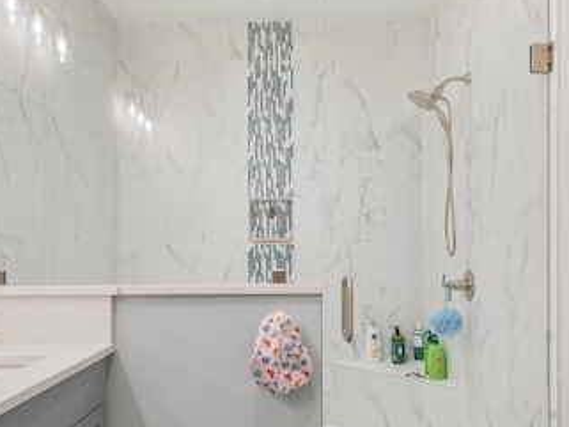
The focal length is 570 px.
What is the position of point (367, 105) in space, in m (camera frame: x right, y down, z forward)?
(0.29, -0.37, 2.04)

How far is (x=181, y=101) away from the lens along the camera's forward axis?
211cm

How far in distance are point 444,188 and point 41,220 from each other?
1.50 meters

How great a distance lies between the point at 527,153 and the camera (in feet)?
6.55

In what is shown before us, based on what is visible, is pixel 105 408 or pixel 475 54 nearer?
pixel 105 408

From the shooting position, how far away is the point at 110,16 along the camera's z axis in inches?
84.8

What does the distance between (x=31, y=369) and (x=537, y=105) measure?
1.77 metres

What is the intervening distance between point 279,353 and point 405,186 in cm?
76

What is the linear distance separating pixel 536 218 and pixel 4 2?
202 centimetres

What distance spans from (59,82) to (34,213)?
53cm

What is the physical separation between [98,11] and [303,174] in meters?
1.00

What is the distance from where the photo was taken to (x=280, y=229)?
2007 mm

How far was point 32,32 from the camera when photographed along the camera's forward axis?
220cm

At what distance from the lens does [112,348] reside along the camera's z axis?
1835mm

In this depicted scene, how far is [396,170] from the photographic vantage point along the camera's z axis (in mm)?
2054

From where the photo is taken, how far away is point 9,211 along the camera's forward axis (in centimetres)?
206

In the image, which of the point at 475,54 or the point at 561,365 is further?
the point at 475,54

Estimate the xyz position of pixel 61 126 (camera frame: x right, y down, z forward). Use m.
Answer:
(-0.86, -0.33, 2.20)

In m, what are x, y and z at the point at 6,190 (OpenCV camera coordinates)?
(-1.01, -0.08, 2.07)

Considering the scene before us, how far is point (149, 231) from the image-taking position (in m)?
2.07
